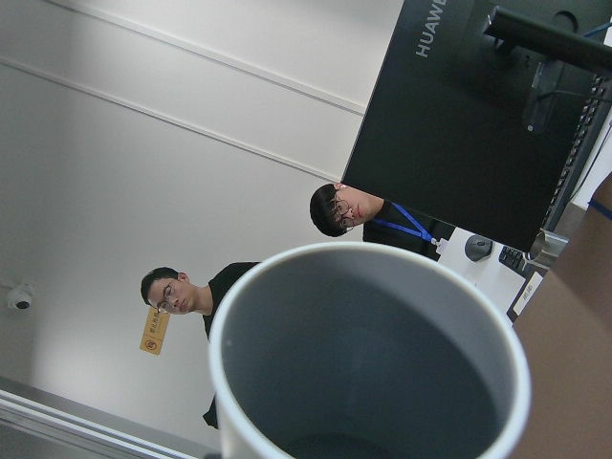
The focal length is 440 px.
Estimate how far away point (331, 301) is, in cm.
15.2
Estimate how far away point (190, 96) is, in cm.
258.0
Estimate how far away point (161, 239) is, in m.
2.900
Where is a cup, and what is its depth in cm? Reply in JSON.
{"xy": [356, 349], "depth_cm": 15.9}
